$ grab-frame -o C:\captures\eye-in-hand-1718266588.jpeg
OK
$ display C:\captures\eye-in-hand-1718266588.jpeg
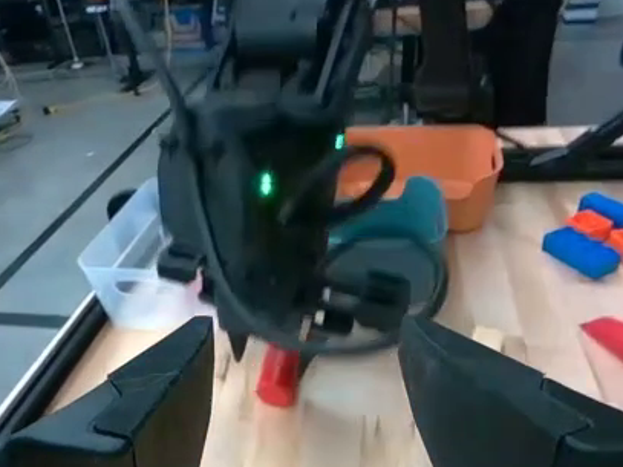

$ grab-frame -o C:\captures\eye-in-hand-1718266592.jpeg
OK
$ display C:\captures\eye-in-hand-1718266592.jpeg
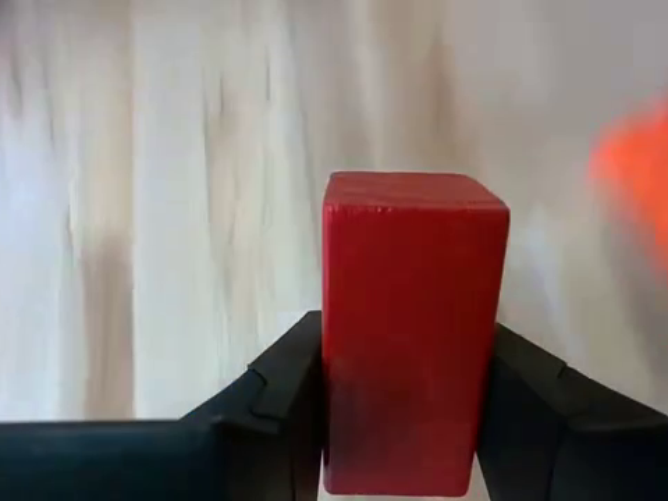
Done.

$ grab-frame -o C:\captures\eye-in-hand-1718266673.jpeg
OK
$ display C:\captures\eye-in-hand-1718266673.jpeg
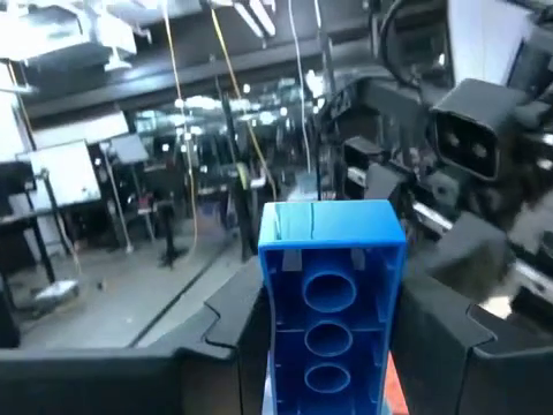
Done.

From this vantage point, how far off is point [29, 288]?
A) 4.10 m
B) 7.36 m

A) 4.10 m

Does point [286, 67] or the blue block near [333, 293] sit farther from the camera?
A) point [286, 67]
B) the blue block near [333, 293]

A) point [286, 67]

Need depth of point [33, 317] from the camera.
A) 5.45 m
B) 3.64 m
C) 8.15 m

B) 3.64 m

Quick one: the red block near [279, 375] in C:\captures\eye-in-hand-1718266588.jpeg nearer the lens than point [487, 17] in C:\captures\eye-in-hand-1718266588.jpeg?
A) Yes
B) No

A) Yes

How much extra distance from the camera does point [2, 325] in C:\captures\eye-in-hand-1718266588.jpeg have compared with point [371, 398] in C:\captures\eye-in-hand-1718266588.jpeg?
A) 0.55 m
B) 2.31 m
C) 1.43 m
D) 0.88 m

C) 1.43 m

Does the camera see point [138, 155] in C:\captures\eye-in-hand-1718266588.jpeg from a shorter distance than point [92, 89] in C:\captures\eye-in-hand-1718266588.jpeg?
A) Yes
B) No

A) Yes

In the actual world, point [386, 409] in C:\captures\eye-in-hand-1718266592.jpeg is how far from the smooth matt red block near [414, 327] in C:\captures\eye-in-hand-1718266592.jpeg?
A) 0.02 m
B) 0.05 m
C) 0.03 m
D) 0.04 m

A) 0.02 m

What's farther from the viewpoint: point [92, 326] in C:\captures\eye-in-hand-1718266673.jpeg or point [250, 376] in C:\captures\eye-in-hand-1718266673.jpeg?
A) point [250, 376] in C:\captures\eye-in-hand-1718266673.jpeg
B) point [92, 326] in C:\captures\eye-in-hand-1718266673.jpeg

B) point [92, 326] in C:\captures\eye-in-hand-1718266673.jpeg

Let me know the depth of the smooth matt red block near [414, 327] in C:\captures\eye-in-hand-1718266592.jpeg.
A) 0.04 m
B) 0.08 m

B) 0.08 m

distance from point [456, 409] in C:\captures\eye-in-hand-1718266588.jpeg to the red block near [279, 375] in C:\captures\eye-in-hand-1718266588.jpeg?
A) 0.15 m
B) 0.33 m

B) 0.33 m

